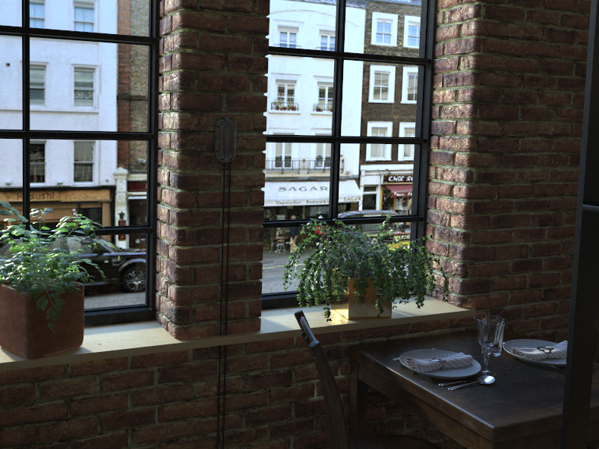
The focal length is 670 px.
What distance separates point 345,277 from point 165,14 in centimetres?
115

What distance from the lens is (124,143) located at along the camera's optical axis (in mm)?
2354

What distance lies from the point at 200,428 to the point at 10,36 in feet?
4.85

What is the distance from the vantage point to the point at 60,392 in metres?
2.08

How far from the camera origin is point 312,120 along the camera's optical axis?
8.85ft

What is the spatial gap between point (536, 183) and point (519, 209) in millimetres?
146

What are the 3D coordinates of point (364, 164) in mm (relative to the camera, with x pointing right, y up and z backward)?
(271, 253, -2843)

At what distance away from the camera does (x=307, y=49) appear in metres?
2.60

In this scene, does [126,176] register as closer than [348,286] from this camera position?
Yes

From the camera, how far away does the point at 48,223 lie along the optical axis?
2268 millimetres

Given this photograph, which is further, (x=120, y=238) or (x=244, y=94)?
(x=120, y=238)

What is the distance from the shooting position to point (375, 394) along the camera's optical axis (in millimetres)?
2668

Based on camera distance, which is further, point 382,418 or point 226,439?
point 382,418

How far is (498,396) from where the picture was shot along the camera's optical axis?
7.06 ft

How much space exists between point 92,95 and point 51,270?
63 centimetres

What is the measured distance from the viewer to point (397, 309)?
109 inches

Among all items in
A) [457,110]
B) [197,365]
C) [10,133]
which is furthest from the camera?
[457,110]

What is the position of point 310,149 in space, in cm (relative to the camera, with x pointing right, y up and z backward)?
(4, 30, -271)

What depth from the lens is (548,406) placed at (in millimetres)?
2097

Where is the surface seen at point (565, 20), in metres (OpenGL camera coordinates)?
(1.12, 0.86, -2.86)

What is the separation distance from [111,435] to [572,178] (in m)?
2.17

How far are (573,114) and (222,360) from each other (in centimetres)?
184

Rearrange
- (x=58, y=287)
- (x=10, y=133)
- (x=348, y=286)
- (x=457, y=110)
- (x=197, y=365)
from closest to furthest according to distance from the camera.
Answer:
(x=58, y=287)
(x=10, y=133)
(x=197, y=365)
(x=348, y=286)
(x=457, y=110)
